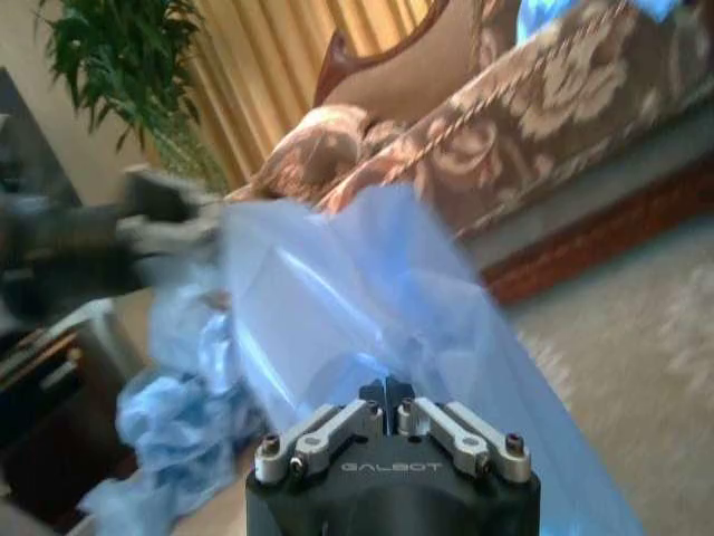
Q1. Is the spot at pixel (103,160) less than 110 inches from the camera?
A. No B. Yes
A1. B

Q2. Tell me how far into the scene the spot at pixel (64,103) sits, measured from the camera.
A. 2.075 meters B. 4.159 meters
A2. A

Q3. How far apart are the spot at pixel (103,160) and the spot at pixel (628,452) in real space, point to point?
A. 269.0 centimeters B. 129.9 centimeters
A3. A

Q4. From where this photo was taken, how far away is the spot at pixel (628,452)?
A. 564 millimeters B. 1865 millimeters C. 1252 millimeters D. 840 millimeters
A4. A

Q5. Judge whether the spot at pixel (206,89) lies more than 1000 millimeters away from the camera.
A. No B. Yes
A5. B

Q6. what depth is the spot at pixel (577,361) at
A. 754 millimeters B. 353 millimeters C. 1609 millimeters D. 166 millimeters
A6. A

